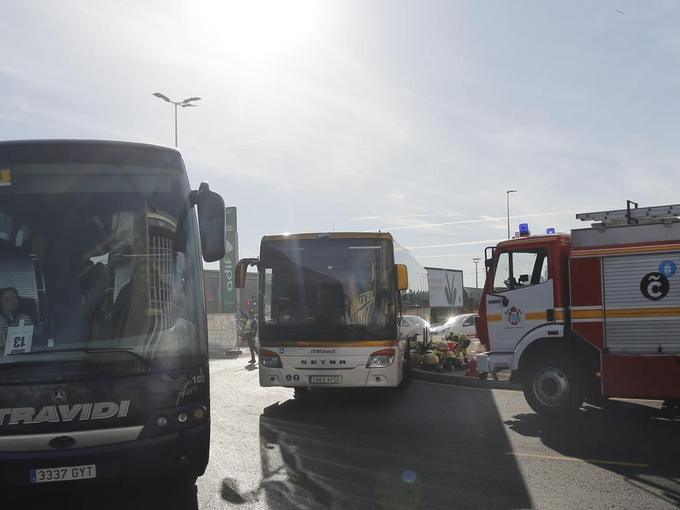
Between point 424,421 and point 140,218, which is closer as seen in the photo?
point 140,218

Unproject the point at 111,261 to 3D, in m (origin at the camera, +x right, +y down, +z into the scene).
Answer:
(-1.78, 0.07, 6.18)

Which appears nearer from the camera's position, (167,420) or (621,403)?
(167,420)

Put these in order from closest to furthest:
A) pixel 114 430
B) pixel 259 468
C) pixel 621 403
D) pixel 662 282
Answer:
pixel 114 430, pixel 259 468, pixel 662 282, pixel 621 403

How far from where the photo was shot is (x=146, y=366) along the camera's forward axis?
19.6 feet

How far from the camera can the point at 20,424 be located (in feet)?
18.5

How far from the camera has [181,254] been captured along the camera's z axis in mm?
6514

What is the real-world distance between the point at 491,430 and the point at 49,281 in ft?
21.2

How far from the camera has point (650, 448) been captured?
28.9ft

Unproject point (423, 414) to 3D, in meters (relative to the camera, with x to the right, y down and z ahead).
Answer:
(1.31, 2.53, 12.25)

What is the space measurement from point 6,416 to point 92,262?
130cm

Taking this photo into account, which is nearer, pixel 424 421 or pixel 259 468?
pixel 259 468

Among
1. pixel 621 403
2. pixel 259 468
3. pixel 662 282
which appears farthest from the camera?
pixel 621 403

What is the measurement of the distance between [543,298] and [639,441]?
3.26 m

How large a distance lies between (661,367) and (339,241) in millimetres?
5544

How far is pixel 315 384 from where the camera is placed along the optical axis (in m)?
13.4

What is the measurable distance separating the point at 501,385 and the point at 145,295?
1132 cm

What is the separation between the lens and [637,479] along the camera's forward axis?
729cm

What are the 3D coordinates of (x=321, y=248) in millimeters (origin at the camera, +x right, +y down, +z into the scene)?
(-320, -91, 13526)

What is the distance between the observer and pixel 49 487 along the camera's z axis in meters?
5.74

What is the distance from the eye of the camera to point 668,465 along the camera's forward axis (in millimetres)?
7856

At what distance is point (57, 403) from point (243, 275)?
7595mm

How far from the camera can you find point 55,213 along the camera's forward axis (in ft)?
20.4
